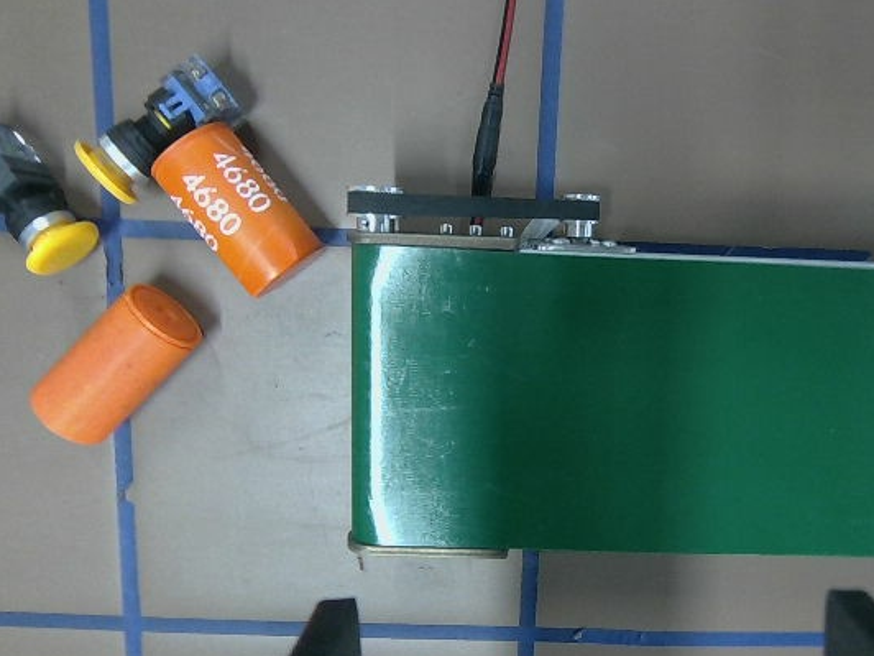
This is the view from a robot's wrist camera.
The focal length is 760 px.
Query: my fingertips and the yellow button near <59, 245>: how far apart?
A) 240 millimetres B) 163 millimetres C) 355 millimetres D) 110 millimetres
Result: C
